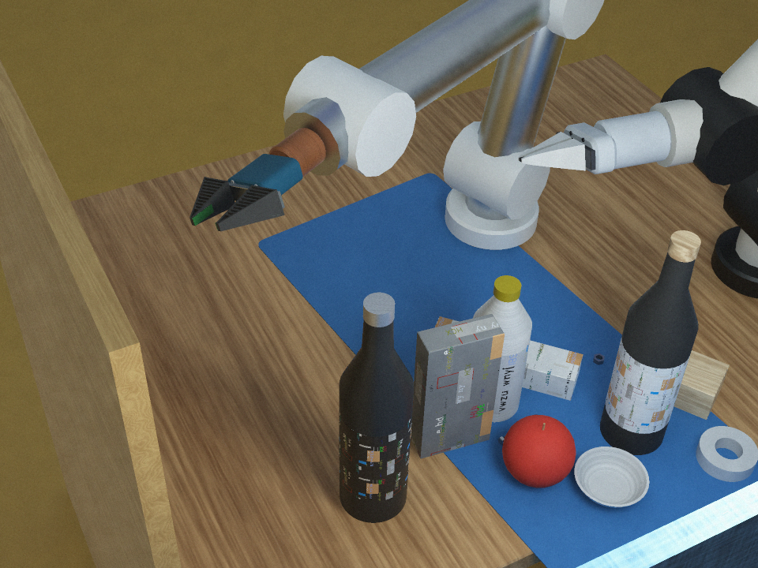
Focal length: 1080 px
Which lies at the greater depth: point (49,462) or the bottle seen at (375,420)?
Point (49,462).
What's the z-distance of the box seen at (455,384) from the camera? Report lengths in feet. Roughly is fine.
About 4 ft.
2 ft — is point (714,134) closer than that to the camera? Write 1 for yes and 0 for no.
0
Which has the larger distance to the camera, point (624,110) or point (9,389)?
Point (9,389).
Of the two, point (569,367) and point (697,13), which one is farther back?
Point (697,13).
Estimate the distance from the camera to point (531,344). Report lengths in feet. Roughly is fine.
About 4 ft.
